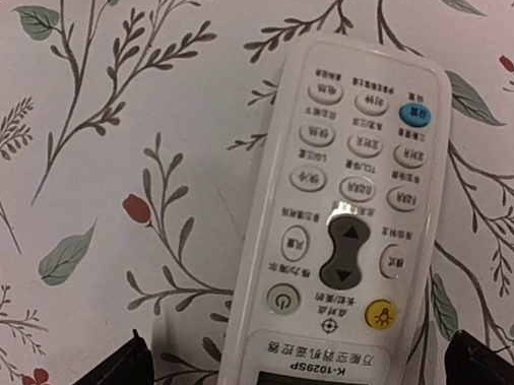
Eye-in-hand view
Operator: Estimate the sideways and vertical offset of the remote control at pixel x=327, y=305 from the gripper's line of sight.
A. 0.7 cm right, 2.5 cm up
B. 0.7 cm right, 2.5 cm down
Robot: A
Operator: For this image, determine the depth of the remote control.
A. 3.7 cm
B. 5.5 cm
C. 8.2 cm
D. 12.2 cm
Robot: C
